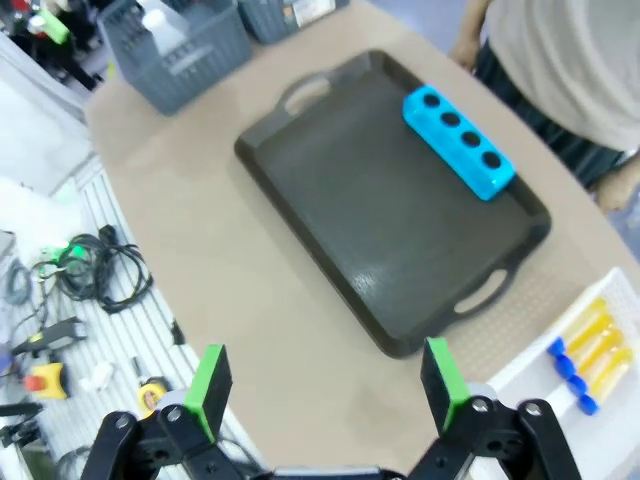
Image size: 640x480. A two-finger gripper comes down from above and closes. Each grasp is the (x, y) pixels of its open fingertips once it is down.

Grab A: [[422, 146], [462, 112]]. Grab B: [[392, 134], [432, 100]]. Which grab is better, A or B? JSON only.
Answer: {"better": "A", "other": "off_balance"}

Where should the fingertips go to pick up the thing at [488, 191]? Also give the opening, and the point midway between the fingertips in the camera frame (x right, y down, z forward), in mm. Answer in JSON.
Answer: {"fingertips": [[437, 161], [473, 121]], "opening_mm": 87, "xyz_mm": [183, -144, 454]}

